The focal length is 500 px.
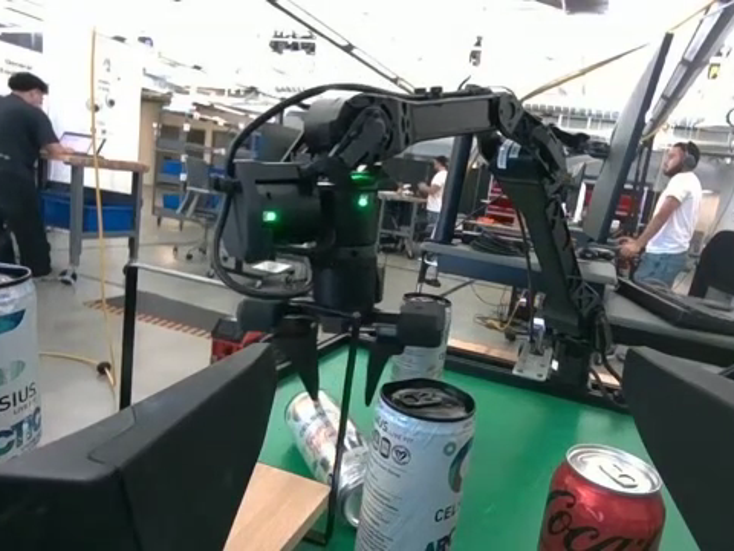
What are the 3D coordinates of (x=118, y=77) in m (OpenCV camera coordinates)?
(-2.304, -1.846, 4.806)

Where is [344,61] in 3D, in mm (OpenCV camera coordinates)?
(-217, -2184, 5123)

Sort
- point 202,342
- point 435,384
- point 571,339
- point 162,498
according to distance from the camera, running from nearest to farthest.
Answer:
point 162,498 < point 435,384 < point 571,339 < point 202,342

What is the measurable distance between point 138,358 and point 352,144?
288.8cm

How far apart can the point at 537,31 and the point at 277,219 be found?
4.731 metres

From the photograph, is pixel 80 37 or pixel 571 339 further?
pixel 80 37

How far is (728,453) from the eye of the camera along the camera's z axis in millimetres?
73

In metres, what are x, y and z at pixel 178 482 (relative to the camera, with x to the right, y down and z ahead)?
(-0.026, 0.029, 0.071)

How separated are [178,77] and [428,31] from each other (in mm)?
2608

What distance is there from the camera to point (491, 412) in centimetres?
63.9

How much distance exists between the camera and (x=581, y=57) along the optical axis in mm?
4227

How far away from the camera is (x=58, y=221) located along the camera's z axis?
4001 millimetres

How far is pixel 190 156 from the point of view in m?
5.315

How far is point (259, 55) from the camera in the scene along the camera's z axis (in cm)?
522.8

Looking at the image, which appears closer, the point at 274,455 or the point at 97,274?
the point at 274,455

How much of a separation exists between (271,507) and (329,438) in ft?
0.404

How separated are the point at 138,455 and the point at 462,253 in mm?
1213

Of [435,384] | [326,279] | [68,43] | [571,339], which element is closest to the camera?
[435,384]

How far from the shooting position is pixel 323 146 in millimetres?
409

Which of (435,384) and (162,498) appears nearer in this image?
(162,498)

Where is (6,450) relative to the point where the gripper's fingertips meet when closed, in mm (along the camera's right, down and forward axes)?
(-188, 63, 137)

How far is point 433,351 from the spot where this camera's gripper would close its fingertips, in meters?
0.381

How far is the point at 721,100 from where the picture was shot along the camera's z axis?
424.7cm

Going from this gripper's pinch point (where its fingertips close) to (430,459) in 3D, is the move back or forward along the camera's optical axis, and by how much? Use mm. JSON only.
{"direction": "forward", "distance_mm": 143}

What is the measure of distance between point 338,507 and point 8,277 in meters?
0.281

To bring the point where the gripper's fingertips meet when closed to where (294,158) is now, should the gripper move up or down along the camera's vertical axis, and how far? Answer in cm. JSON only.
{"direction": "up", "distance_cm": 11.8}

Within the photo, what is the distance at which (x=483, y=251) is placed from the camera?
127.5cm
